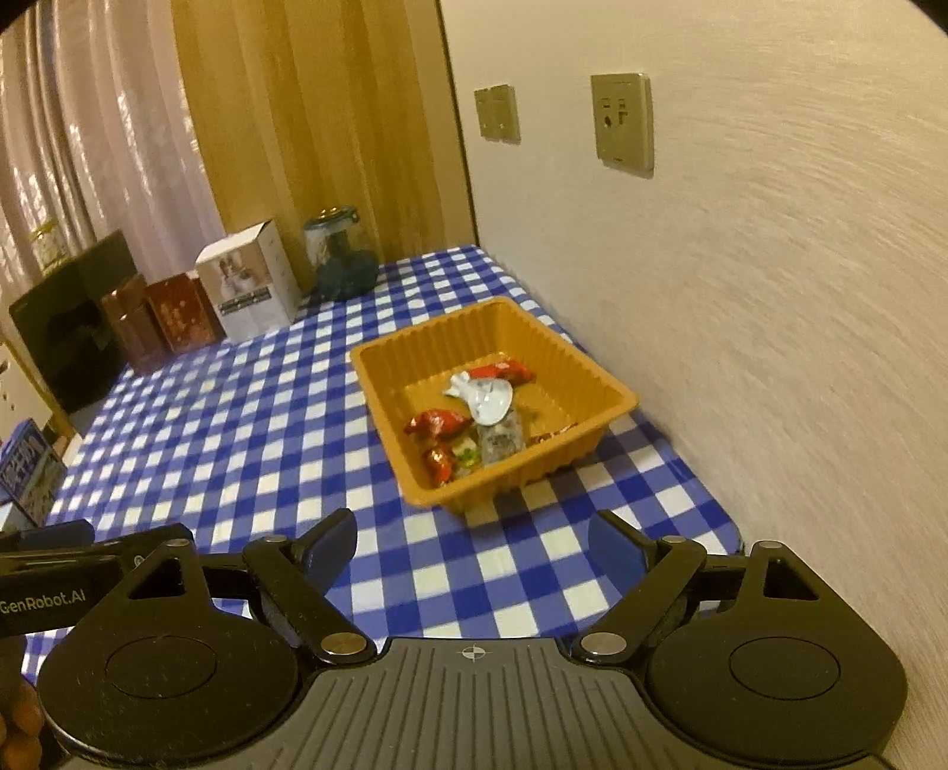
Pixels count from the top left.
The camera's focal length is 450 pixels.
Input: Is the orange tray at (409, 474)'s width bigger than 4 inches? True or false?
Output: True
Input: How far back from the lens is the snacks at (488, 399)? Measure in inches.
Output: 17.9 inches
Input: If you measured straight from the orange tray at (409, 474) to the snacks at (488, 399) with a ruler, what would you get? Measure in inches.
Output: 5.5 inches
